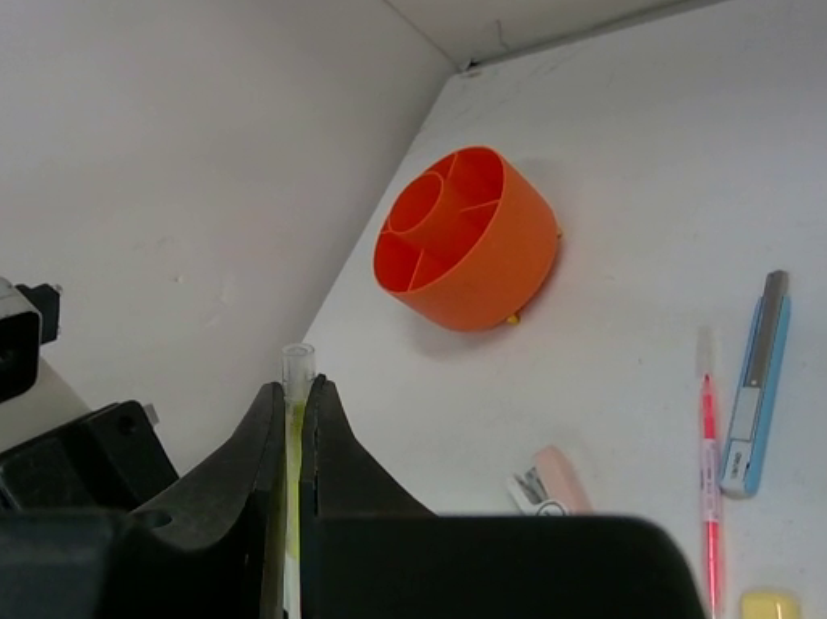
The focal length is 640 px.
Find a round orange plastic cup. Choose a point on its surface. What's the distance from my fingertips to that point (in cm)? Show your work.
Where the fingertips would meet: at (303, 396), depth: about 14.9 cm
Round orange plastic cup: at (468, 245), depth: about 52.7 cm
Forward = object depth - fingertip depth = 52.7 - 14.9 = 37.8 cm
Right of the fingertips: about 12.3 cm
Down from the fingertips: about -7.6 cm
Straight-line distance = sqrt(forward^2 + right^2 + down^2) = sqrt(37.8^2 + 12.3^2 + (-7.6)^2) = 40.5 cm
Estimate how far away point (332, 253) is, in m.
0.861
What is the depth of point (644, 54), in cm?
58.5
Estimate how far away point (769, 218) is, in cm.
41.1
